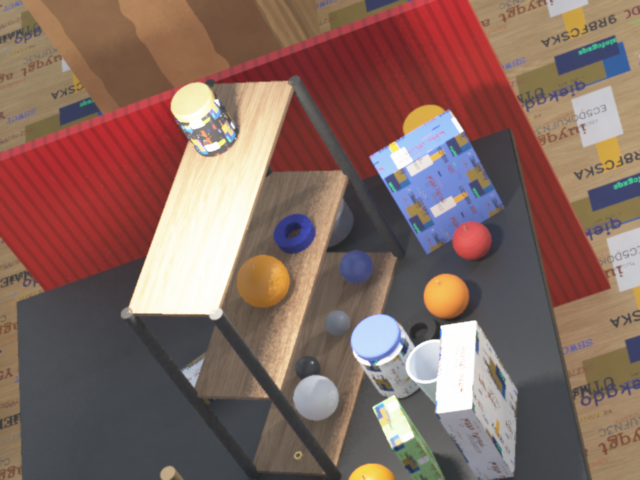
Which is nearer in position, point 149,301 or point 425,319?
point 149,301

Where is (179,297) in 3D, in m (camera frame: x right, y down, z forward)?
(-0.208, 0.085, 3.398)

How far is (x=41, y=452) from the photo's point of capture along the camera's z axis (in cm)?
396.6

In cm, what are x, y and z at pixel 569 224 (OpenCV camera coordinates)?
(47.9, -3.0, 441.8)

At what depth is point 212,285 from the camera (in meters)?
3.387

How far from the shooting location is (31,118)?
5.539 m

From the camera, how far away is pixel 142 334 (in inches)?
135.70

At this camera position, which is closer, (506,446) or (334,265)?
(506,446)

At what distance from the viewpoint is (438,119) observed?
3772mm

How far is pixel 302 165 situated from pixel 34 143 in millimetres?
490

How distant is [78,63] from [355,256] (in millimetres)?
1189

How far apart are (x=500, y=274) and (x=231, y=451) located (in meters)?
0.537

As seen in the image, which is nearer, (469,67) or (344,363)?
(344,363)

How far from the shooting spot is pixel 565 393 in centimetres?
362.2

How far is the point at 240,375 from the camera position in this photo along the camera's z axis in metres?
3.576

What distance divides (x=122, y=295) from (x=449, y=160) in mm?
700

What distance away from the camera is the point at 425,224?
3847mm

